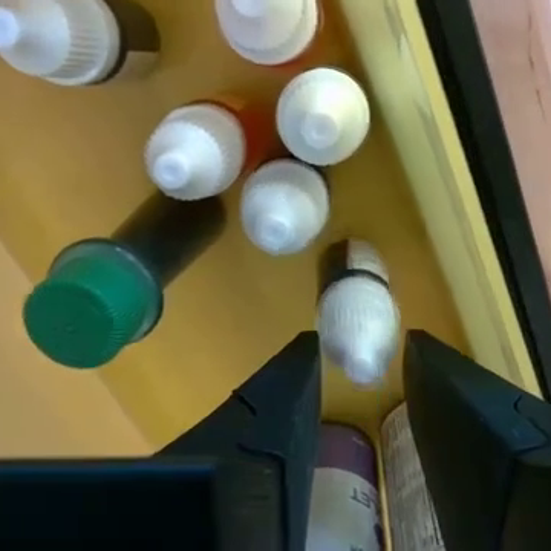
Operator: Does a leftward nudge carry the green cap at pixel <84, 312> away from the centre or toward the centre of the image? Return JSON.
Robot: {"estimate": "away from the centre"}
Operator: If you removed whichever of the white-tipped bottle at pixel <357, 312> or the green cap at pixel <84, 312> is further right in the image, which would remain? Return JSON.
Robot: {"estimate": "the green cap"}
